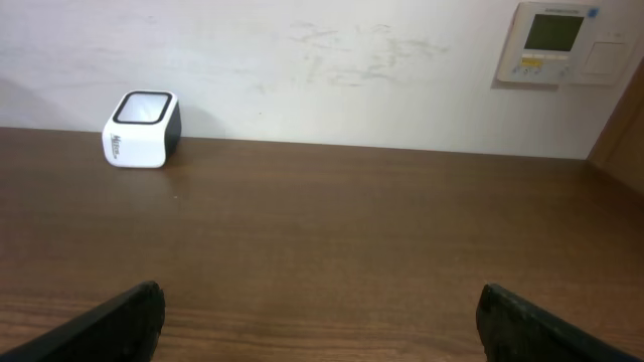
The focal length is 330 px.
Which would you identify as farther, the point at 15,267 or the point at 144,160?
the point at 144,160

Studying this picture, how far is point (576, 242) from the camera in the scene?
0.41m

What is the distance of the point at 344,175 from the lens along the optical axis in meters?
0.53

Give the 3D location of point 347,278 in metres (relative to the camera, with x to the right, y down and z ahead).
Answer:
(0.029, 0.101, 0.333)

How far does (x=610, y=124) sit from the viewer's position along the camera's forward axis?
63.2 cm

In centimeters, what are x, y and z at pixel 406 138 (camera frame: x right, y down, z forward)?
(17.2, -8.2, 64.4)

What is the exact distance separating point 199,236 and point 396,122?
422mm

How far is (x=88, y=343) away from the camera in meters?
0.07

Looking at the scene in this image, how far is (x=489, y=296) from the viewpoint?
0.09m

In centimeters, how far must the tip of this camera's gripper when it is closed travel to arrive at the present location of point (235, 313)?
22.3

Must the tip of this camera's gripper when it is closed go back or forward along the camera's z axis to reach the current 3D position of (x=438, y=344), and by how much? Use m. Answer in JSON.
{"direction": "forward", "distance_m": 0.179}

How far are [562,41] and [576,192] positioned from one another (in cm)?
26.5

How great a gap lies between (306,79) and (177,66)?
0.745ft

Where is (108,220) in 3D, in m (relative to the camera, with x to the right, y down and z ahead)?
(-0.253, 0.049, 0.388)

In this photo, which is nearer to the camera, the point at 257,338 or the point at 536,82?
the point at 257,338

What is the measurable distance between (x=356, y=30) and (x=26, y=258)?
53.7 cm

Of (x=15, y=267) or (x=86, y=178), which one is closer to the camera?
(x=15, y=267)

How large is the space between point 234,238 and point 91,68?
447 mm

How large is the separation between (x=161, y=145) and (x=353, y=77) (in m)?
0.34

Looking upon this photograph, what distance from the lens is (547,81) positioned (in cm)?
59.8

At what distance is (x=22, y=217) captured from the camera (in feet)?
1.26

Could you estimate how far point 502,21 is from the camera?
54.9 cm

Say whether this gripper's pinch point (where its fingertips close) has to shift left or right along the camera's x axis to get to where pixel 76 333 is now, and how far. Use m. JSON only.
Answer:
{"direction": "left", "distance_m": 0.047}

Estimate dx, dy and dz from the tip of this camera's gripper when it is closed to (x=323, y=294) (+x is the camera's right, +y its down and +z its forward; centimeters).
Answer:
(0.4, 7.5, 21.8)

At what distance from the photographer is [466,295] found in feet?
1.06

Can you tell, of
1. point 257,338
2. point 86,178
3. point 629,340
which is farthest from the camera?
point 86,178

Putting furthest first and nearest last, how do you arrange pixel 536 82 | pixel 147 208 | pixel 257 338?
pixel 536 82 > pixel 147 208 > pixel 257 338
